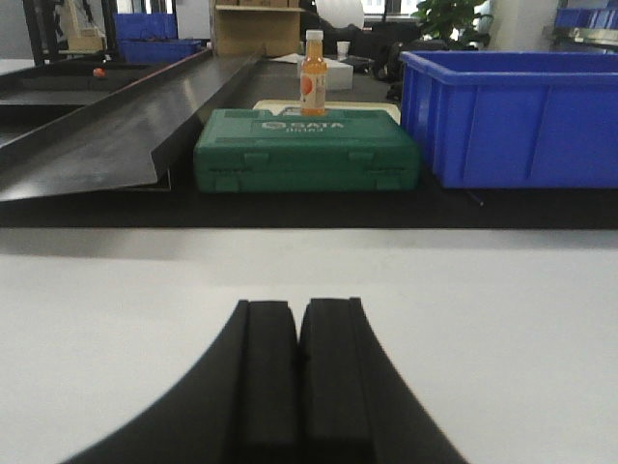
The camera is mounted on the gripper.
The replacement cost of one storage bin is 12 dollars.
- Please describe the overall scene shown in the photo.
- A dark gripper extends over a white surface in the foreground. Beyond it, a dark surface holds a green case, a bottle of orange liquid, a large blue bin and a long dark metallic piece. Further items, including cardboard boxes and a plant, appear in the background.
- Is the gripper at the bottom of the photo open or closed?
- The gripper appears to be closed, as its two dark fingers are together.
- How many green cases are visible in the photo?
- There is one green case visible.
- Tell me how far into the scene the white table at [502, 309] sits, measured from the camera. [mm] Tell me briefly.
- Depth: 525 mm.
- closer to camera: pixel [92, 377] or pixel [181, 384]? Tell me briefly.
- Pixel [181, 384] is closest.
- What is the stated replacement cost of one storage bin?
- 12 dollars
